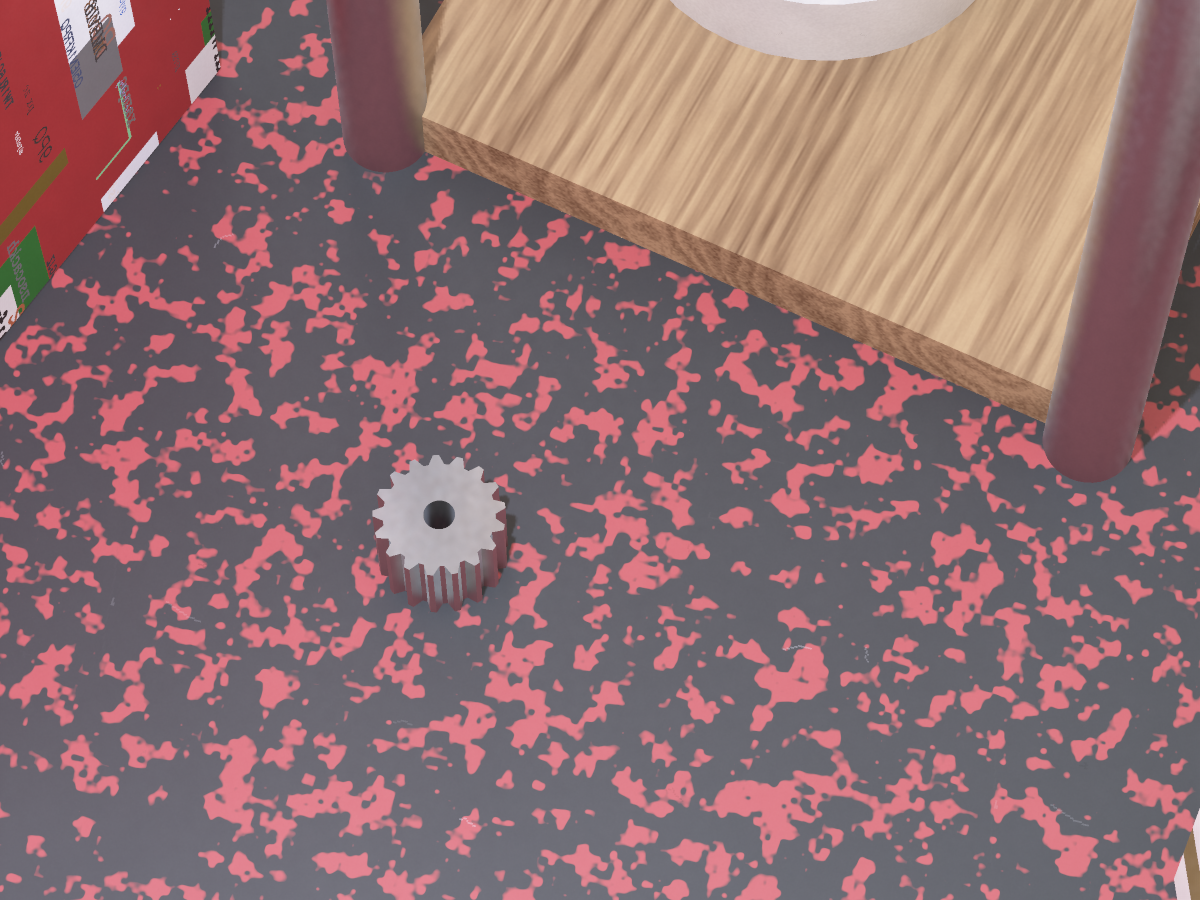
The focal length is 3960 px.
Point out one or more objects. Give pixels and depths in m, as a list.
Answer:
- gear (440, 533): 0.863 m

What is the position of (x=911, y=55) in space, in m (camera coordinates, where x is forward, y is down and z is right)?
(0.921, -0.092, 0.073)

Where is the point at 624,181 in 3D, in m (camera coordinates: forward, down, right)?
(0.906, -0.062, 0.006)

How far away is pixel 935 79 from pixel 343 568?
0.180 m

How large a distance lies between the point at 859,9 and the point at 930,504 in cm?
11.5

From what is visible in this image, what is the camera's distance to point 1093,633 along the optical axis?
0.873m

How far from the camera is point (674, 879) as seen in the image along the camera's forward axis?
84.8 cm

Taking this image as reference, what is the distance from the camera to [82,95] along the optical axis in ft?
2.877

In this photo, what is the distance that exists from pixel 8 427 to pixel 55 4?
0.352ft

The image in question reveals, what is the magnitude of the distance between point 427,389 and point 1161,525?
16.8 centimetres

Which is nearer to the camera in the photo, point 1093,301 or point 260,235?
point 1093,301

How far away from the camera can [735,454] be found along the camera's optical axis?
2.931ft

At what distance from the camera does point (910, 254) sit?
35.34 inches

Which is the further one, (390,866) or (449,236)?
(449,236)

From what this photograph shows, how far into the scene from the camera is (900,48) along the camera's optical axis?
922 millimetres

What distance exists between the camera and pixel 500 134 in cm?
91.2

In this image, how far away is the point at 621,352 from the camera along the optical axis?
905 millimetres

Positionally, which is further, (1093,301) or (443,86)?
(443,86)
